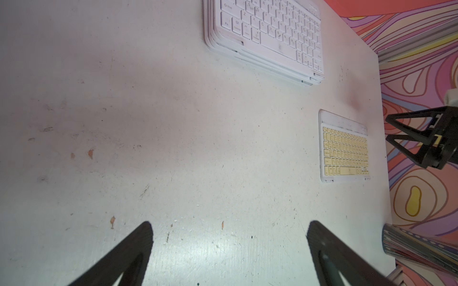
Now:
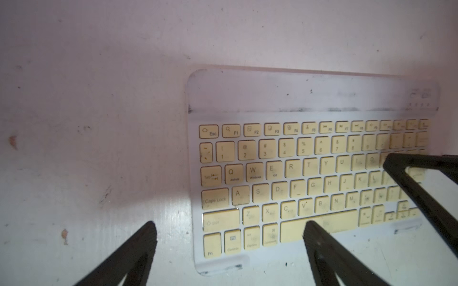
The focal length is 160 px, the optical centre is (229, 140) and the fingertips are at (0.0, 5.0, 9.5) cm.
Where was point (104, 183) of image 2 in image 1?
[145, 182]
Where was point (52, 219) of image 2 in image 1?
[106, 209]
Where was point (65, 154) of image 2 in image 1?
[122, 162]
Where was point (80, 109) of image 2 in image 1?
[136, 135]
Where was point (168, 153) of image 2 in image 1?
[185, 163]
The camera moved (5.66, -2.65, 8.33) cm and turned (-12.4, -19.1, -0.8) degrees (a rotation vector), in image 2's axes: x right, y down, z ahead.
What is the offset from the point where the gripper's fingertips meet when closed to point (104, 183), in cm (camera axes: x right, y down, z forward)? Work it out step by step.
In image 1: (145, 182)
Lens distortion: small
Corrected for the turn = (145, 182) rotated by (12.4, 19.1, 0.8) degrees = (206, 143)
Disparity in x = 206 - 104 = 102 px
Pixels from centre = 206 - 229 = -23 px
Depth = (focal length * move right - pixels from centre * move ahead) / disparity = (160 * 5.66 - (-23) * 8.33) / 102 = (905.6 - (-191.59)) / 102 = 1097.19 / 102 = 10.8 cm
Right of the camera ≈ -8.4 cm
Down from the camera ≈ 2.7 cm
From the fingertips = (right, down, depth) - fingertips = (-8.4, 2.7, 10.8) - (0.0, 5.0, 9.5) = (-8.4, -2.3, 1.3) cm
Between the fingers? no
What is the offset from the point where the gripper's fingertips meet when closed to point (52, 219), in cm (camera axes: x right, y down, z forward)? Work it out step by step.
In image 1: (106, 209)
Lens distortion: small
Corrected for the turn = (106, 209) rotated by (12.4, 19.1, 0.8) degrees = (179, 162)
Disparity in x = 179 - 52 = 127 px
Pixels from centre = 179 - 229 = -50 px
Depth = (focal length * move right - pixels from centre * move ahead) / disparity = (160 * 5.66 - (-50) * 8.33) / 127 = (905.6 - (-416.5)) / 127 = 1322.1 / 127 = 10.4 cm
Right of the camera ≈ -11.5 cm
Down from the camera ≈ 4.8 cm
From the fingertips = (right, down, depth) - fingertips = (-11.5, 4.8, 10.4) - (0.0, 5.0, 9.5) = (-11.5, -0.2, 0.9) cm
Between the fingers? no
